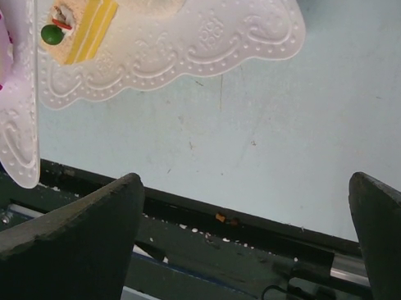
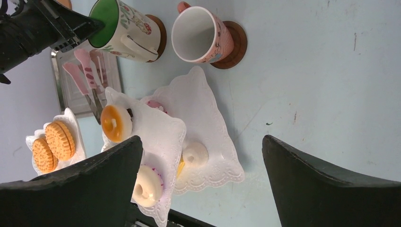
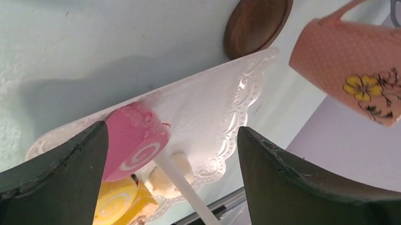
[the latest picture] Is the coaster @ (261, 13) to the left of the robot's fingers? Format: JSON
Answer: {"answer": false}
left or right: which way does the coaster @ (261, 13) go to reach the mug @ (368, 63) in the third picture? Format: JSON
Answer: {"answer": "right"}
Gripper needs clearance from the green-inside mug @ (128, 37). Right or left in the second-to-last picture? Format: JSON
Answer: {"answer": "right"}
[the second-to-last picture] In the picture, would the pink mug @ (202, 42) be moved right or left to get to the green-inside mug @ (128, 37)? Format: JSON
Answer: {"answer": "left"}
